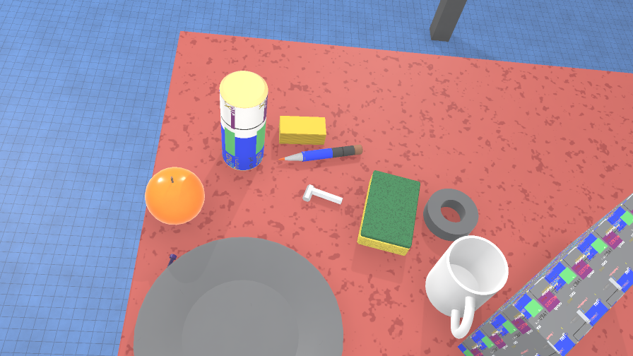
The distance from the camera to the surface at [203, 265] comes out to 60.5 cm.
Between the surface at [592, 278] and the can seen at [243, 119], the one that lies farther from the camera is the can seen at [243, 119].
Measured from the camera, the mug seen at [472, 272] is 64.6 cm away.
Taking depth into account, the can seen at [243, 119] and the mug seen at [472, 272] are 32.5 cm apart.
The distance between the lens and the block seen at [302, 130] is 70.7 cm.
